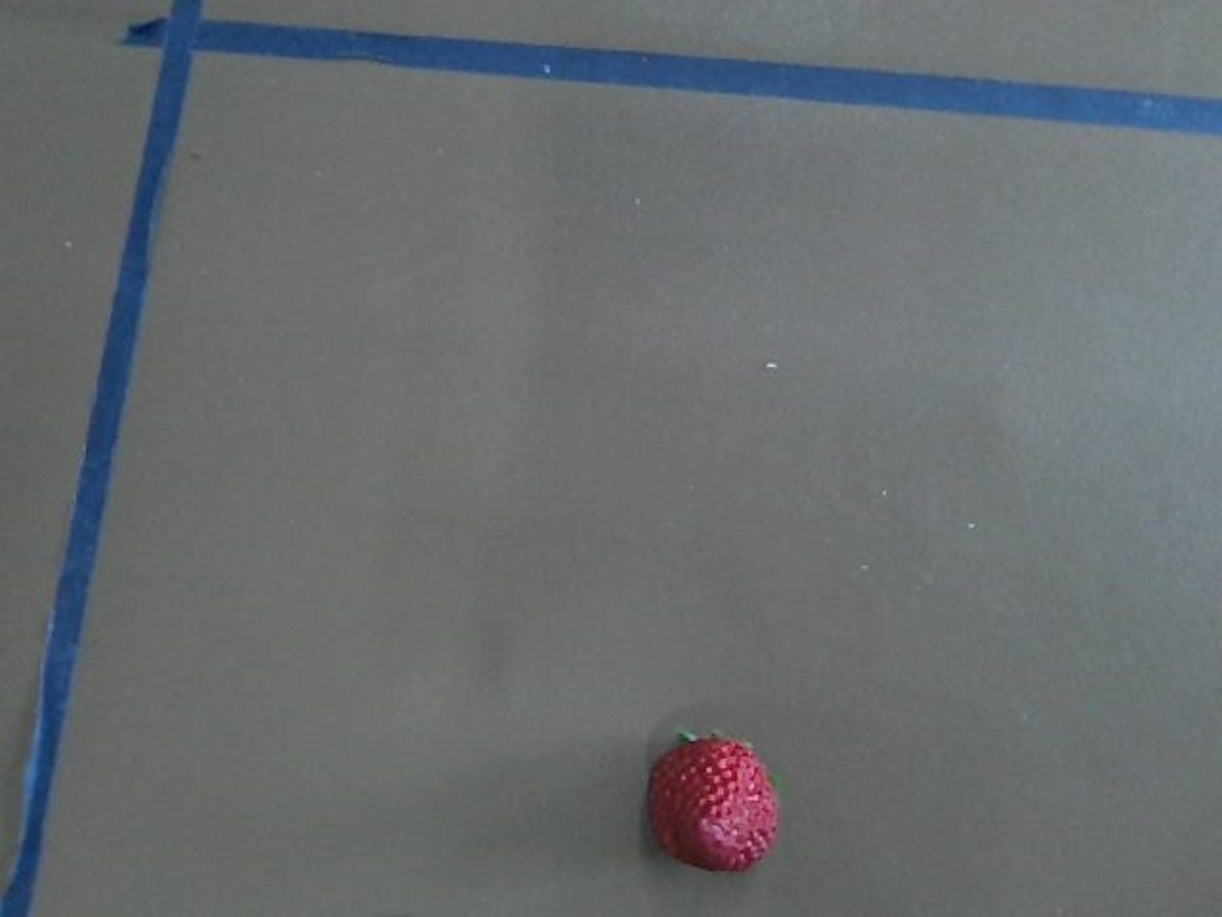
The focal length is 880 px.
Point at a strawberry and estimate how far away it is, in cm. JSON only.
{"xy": [711, 788], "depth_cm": 20.5}
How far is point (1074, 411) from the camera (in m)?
0.232
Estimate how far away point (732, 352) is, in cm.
24.2
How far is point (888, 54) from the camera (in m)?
0.245
